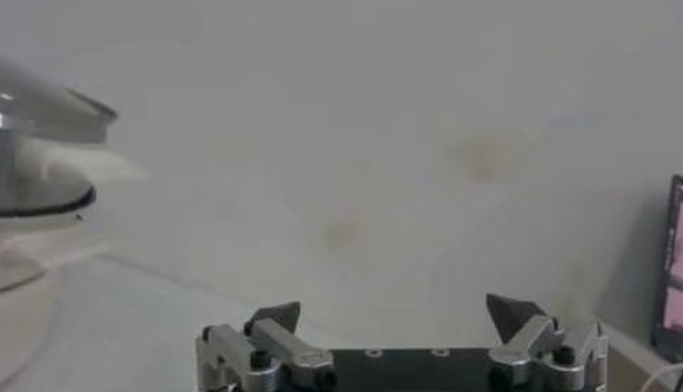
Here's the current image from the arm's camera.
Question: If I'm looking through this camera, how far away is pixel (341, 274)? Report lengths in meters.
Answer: 0.676 meters

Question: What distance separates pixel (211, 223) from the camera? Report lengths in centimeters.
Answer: 66.5 centimeters

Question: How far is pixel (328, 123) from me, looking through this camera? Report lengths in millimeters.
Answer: 655 millimeters

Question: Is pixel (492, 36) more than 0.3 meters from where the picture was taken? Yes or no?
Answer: Yes

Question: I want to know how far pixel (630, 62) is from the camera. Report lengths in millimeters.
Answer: 652 millimeters

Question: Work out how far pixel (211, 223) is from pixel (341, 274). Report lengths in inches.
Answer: 7.8 inches

